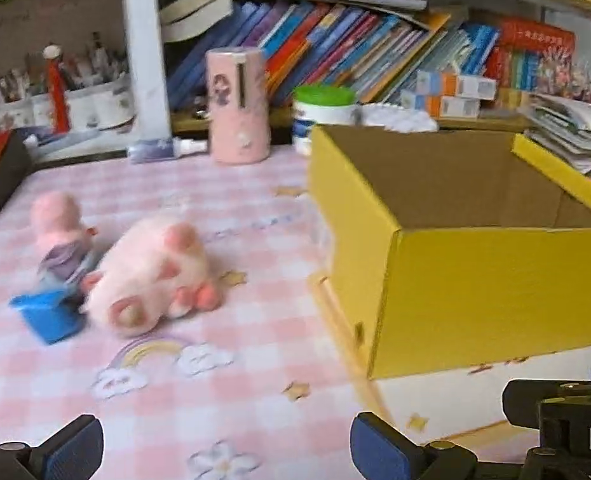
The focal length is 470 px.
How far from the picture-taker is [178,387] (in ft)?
1.012

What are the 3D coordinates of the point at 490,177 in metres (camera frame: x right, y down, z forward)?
(0.222, -0.076, 0.506)

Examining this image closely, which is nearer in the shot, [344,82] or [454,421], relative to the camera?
[454,421]

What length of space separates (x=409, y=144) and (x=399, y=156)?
0.055ft

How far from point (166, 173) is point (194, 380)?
0.404m

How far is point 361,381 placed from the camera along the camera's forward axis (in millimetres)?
322

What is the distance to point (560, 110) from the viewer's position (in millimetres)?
733

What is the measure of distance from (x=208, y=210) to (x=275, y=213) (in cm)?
7.8

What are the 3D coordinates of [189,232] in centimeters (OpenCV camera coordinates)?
(-7.9, -0.6, 35.3)

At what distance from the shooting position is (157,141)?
687mm

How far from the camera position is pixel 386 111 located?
749 mm

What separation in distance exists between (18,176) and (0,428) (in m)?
0.494

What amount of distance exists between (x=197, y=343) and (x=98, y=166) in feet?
1.476

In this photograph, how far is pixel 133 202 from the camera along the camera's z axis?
0.569 meters

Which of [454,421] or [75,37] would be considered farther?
[75,37]

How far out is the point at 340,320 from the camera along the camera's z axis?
1.244 feet

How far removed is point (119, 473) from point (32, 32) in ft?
3.064

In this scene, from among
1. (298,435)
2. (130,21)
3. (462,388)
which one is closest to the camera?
(298,435)

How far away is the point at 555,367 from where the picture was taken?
1.111ft

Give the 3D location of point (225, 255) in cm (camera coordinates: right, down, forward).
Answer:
(-6.8, 1.5, 46.1)

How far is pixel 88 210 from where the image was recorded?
548mm

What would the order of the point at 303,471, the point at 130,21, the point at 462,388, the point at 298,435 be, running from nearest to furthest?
the point at 303,471 < the point at 298,435 < the point at 462,388 < the point at 130,21
